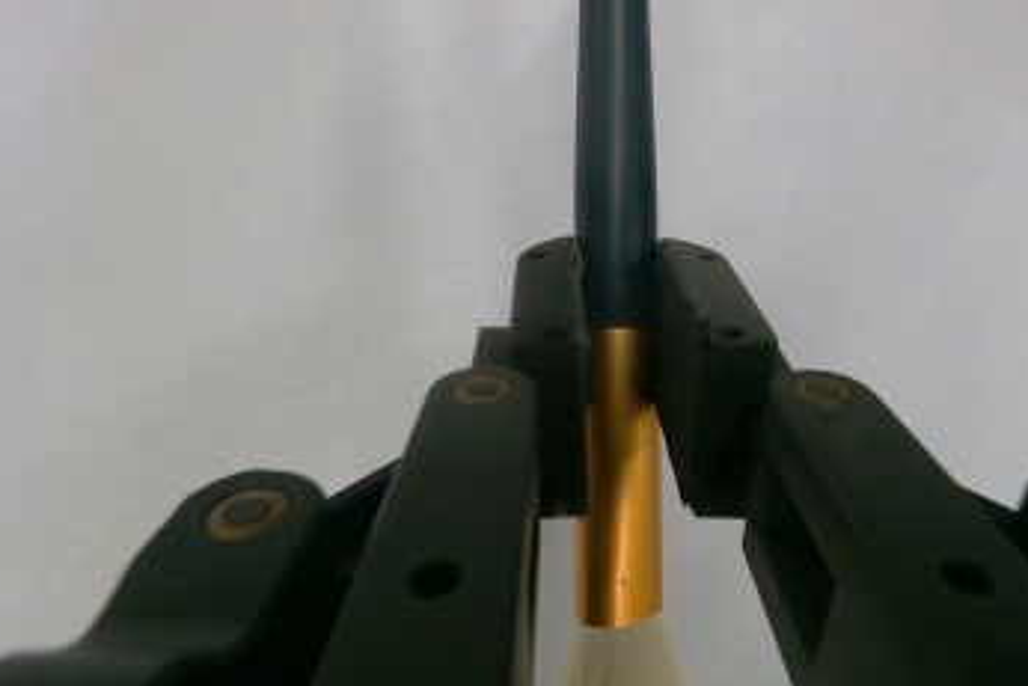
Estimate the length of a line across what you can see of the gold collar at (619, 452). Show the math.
Physical span ≈ 4.9 cm
Edge pixels: (619, 328), (619, 628)
Span in the image = 628 - 328 = 300 px
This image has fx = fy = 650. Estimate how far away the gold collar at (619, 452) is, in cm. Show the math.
Depth = focal length × physical span / span in the image = 650 × 4.9 / 300 = 10.6 cm
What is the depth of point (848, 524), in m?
0.061
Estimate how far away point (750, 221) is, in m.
0.165
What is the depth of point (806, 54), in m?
0.168
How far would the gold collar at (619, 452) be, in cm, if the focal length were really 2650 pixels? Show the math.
Depth = focal length × physical span / span in the image = 2650 × 4.9 / 300 = 43.3 cm
